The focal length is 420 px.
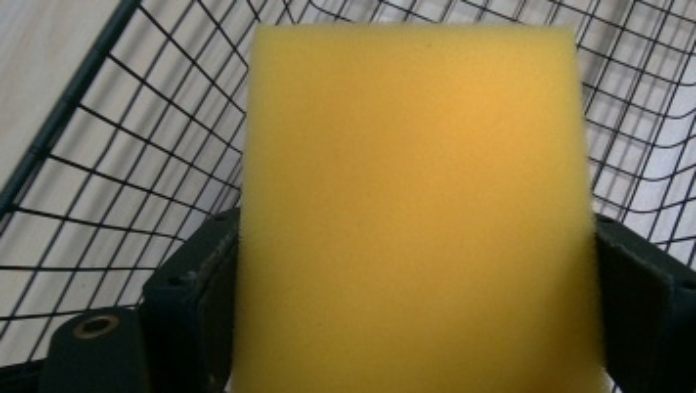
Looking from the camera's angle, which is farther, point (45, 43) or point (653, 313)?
point (45, 43)

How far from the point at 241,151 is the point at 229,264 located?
92 millimetres

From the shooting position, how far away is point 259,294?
7.9 cm

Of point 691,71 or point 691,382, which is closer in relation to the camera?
point 691,382

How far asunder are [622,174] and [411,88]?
10.9 cm

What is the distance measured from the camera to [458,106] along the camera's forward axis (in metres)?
0.08

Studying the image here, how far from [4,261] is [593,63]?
23.8cm

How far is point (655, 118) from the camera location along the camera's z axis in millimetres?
149

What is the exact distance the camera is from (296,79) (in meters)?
0.08

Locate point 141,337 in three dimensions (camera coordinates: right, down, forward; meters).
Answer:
(-0.030, 0.020, 0.062)

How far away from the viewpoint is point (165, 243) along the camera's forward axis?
15.9 cm

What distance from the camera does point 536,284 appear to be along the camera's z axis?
7.6 centimetres

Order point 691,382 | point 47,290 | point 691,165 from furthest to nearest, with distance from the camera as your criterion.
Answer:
point 47,290, point 691,165, point 691,382

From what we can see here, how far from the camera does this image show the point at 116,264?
6.25 inches

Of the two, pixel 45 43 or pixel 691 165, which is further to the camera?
pixel 45 43

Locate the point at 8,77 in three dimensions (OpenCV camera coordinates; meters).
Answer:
(-0.143, -0.050, 0.185)

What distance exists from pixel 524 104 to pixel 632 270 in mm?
36

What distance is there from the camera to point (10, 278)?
16.5cm

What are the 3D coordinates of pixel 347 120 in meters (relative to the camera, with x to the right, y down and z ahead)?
(0.000, -0.015, 0.082)

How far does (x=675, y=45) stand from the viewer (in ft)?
0.50

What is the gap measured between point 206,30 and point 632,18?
0.550ft

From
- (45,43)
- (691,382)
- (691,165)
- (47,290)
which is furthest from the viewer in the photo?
(45,43)

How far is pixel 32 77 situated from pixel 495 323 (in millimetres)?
206
